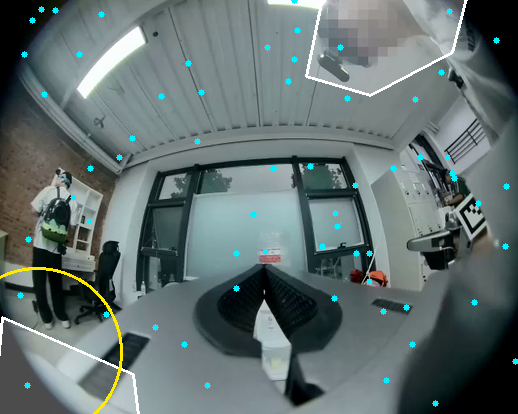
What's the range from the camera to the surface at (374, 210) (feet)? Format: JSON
{"result_ft": 4.1}
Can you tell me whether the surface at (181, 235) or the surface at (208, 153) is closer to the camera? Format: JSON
{"result": "surface at (181, 235)"}
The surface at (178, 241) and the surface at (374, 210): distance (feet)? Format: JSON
{"result_ft": 8.6}
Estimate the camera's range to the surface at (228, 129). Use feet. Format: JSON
{"result_ft": 5.4}
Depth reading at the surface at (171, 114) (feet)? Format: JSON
{"result_ft": 4.1}
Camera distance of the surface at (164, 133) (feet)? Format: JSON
{"result_ft": 4.9}
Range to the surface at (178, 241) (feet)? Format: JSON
{"result_ft": 4.8}
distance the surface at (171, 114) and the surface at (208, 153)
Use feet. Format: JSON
{"result_ft": 2.7}
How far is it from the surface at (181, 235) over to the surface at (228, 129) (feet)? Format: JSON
{"result_ft": 5.5}
